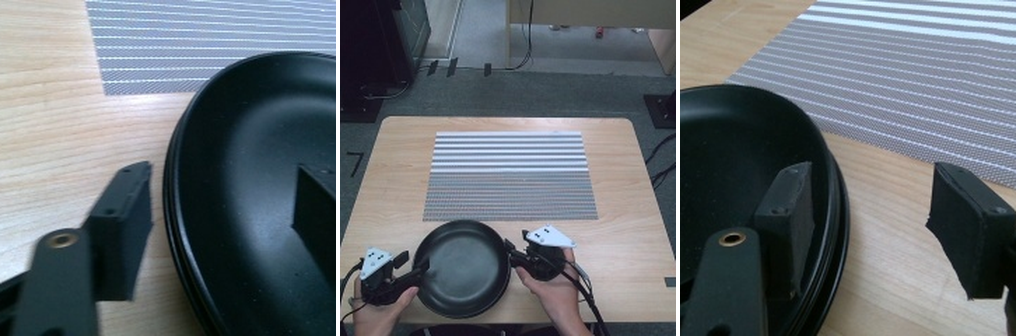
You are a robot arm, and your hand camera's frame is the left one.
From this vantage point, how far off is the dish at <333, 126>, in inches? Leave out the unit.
7.4
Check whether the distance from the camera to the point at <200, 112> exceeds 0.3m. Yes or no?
No.
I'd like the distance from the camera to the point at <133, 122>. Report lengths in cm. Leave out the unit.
19.6
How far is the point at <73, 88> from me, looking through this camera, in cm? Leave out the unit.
20.4
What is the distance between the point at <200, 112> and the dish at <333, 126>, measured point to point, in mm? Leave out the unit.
98
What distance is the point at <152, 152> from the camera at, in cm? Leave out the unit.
18.6
